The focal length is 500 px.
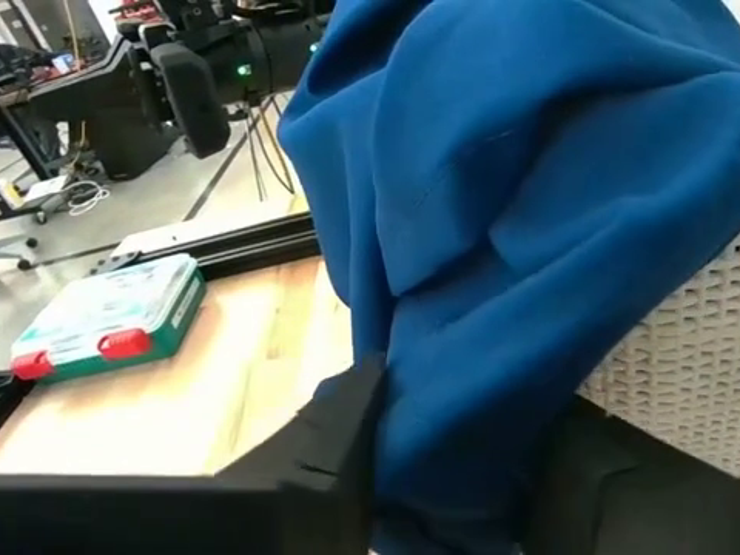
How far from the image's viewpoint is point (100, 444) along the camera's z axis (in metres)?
0.38

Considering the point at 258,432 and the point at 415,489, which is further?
the point at 258,432

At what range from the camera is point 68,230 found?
12.048ft

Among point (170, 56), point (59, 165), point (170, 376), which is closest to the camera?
point (170, 56)

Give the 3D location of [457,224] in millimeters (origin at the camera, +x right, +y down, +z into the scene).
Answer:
(14, -9, 82)

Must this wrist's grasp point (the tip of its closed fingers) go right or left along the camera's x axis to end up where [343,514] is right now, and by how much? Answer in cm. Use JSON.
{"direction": "left", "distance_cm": 1.8}

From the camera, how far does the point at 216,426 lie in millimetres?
364

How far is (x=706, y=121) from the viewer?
6.4cm

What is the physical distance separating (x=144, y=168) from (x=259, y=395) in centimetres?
453.7

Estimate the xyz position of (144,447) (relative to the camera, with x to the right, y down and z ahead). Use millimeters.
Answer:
(-164, 124, 367)

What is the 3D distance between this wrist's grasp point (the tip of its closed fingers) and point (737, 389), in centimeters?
7.0

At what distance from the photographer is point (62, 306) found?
1.610 feet

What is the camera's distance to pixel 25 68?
12.674 feet

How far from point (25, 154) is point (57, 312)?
14.502ft

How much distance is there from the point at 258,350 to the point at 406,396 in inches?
14.04

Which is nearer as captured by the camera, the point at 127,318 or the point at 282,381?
the point at 282,381

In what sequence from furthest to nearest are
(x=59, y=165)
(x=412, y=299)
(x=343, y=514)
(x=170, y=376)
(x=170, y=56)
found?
(x=59, y=165) > (x=170, y=376) > (x=170, y=56) > (x=412, y=299) > (x=343, y=514)

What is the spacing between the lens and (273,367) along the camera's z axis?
15.77 inches

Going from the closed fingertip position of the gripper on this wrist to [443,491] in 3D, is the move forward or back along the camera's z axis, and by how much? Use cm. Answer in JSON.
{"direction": "back", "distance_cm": 2.7}

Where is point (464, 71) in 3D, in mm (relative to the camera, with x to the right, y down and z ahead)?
(15, -33, 80)

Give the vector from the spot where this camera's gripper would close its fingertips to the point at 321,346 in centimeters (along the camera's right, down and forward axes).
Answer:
(-5.4, 3.5, 29.7)

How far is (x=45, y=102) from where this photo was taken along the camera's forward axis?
33.5cm

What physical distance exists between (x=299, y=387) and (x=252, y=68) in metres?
0.24

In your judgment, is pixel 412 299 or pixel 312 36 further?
pixel 312 36

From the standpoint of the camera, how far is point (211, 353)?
0.44 metres

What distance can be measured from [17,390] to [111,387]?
0.10 meters

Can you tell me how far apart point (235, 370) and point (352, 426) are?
360 millimetres
